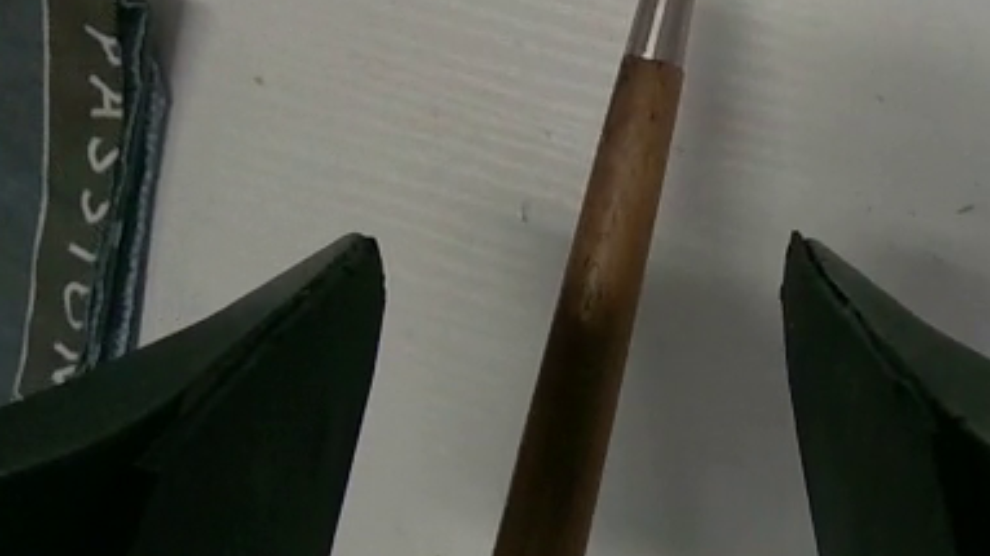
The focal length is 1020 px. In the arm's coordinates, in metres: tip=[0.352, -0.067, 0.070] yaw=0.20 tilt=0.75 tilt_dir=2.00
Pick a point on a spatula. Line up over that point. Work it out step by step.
Spatula: at (613, 213)
Where the gripper would land: (599, 243)
Offset right in the image ≈ 0.002 m
Offset up in the image ≈ 0.005 m
Image right, in the arm's axes = (cos(yaw), sin(yaw)) = (cos(0.20), sin(0.20)) = (0.980, 0.199)
Image up, in the arm's axes = (-sin(yaw), cos(yaw)) = (-0.199, 0.980)
Move = offset right * image right + offset up * image up = 0.002 * (0.980, 0.199) + 0.005 * (-0.199, 0.980) = (0.001, 0.005) m
Goal = tip + move = (0.352, -0.067) + (0.001, 0.005) = (0.353, -0.062) m
Distance to move = sqrt(0.001^2 + 0.005^2) = 0.005 m
Lined up already (within 0.02 m)? 0.005 < 0.02, so yes
